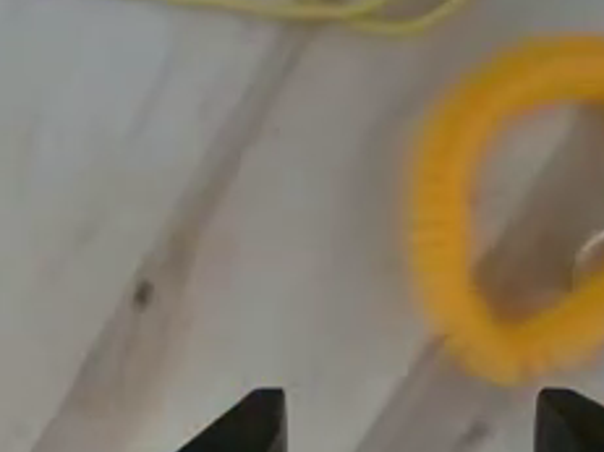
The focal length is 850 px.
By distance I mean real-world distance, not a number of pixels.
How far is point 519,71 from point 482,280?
1.35 inches

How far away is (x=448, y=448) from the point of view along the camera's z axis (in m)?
0.14

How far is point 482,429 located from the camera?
0.473ft

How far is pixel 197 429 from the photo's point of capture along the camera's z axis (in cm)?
14.5

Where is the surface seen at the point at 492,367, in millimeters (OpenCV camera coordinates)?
(31, 23, 136)

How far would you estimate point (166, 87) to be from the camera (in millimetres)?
136

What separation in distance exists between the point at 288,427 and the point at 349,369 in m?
0.01

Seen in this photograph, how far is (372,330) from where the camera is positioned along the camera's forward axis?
14.2 cm

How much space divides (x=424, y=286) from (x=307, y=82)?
37 millimetres

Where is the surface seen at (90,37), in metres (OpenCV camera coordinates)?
(-0.033, -0.029, 0.135)

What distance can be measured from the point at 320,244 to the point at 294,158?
0.048 ft

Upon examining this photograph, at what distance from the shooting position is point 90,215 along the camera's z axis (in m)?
0.14

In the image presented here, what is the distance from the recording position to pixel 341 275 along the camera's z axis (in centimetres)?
14.0

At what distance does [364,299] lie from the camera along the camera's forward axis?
0.461ft

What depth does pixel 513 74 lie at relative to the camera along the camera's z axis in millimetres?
130

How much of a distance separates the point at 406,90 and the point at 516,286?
1.46 inches

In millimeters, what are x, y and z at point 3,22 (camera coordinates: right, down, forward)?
(-46, -31, 135)

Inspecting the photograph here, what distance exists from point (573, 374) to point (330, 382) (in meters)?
0.04
